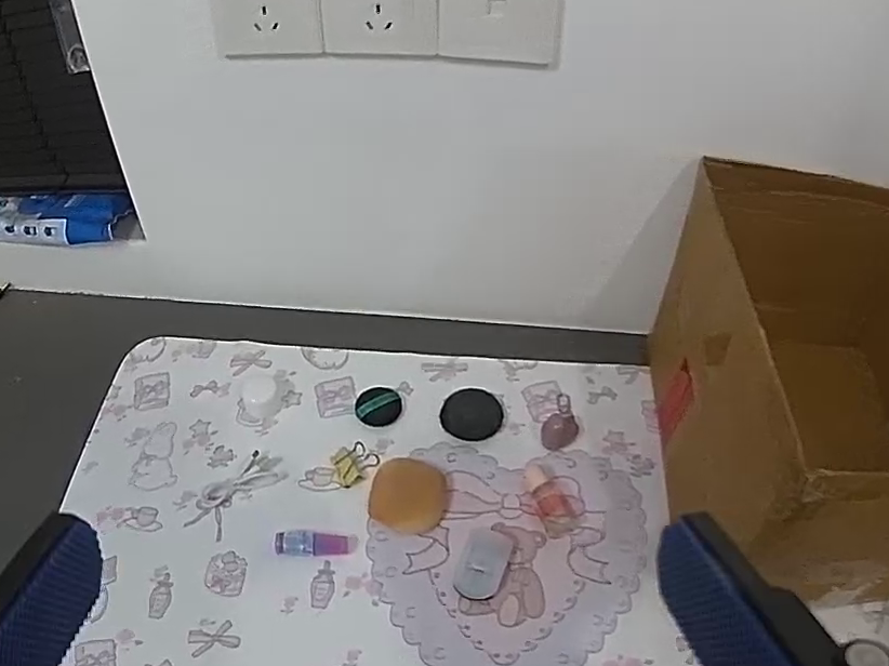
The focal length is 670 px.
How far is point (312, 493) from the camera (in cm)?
53.5
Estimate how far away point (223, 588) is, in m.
0.479
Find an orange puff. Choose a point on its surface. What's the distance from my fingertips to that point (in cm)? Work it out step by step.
Where the fingertips would meet: pixel (380, 496), depth ≈ 13.1 cm
Orange puff: pixel (409, 493), depth ≈ 51.2 cm
Forward = object depth − fingertip depth = 51.2 − 13.1 = 38.1 cm
Right of the fingertips ≈ 2.2 cm
Down from the fingertips ≈ 9.9 cm
Straight-line distance = √(forward² + right² + down²) = √(38.1² + 2.2² + 9.9²) = 39.4 cm
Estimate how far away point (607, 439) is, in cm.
55.3
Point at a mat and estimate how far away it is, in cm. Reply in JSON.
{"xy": [193, 648], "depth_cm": 44.5}
